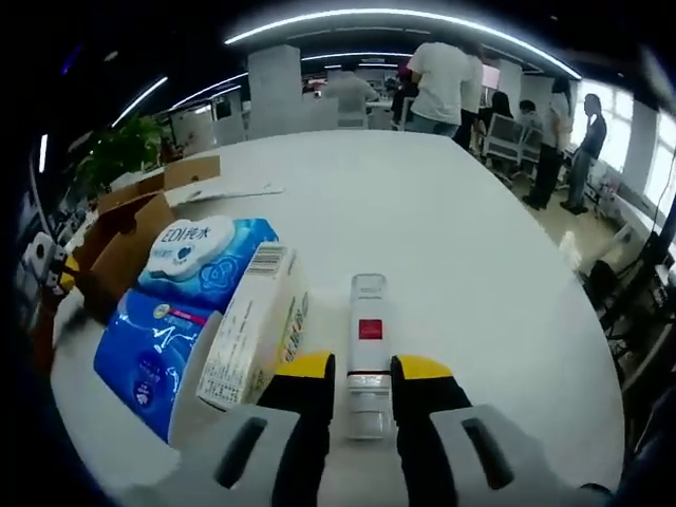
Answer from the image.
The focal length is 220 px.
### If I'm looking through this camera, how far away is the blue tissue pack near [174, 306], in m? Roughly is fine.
About 0.12 m.

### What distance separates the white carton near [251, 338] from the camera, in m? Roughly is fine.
About 0.10 m.

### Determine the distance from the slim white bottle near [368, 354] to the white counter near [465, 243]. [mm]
About 214 mm.

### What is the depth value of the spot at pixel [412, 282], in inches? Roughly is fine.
About 9 in.

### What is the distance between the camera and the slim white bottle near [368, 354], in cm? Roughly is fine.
About 12 cm.

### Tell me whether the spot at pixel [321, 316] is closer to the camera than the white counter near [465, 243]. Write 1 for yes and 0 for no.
1

